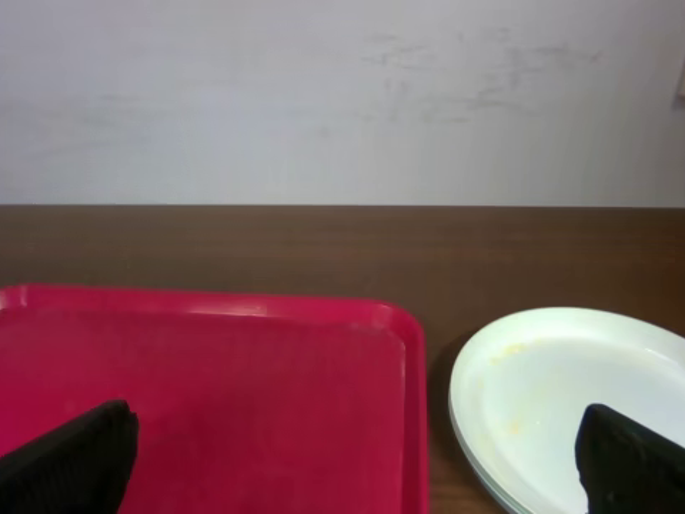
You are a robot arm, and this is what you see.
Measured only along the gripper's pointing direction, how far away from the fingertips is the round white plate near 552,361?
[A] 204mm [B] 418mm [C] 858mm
[A]

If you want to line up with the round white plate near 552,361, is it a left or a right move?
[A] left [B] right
[B]

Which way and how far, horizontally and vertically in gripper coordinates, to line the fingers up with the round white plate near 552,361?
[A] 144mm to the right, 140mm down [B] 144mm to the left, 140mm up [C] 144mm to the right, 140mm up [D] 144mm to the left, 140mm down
[A]

